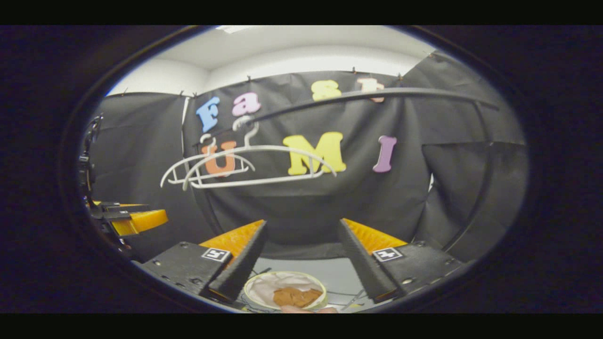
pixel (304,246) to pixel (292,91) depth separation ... 18.1 centimetres
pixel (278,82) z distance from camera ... 102.4 centimetres
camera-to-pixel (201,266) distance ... 6.4 centimetres
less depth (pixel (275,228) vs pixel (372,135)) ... pixel (372,135)
